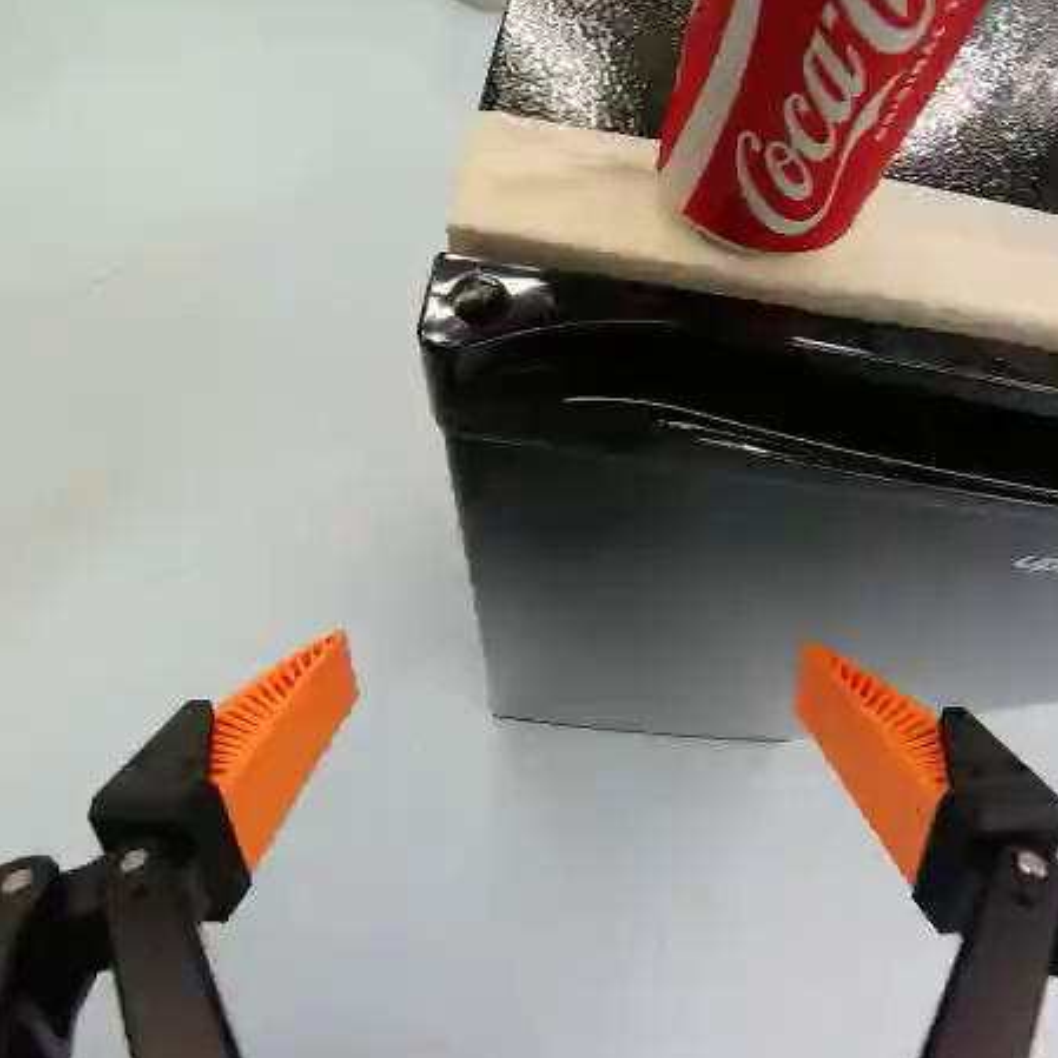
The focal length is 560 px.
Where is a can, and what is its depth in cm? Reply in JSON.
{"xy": [818, 95], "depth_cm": 12.7}
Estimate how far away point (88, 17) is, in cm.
140.4
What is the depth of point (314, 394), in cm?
101.8
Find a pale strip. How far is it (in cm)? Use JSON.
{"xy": [559, 196], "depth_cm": 16.5}
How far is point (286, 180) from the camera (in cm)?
123.8
